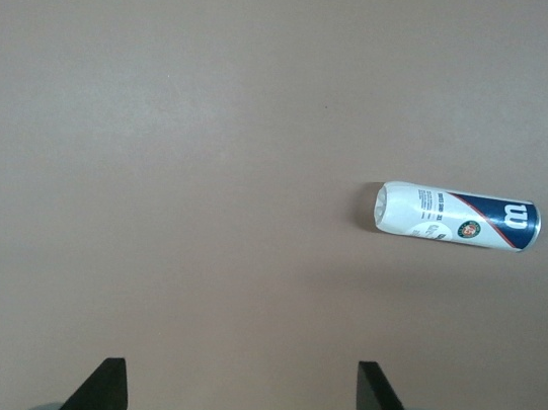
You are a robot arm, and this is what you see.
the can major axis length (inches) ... 8.8
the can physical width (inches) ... 2.8
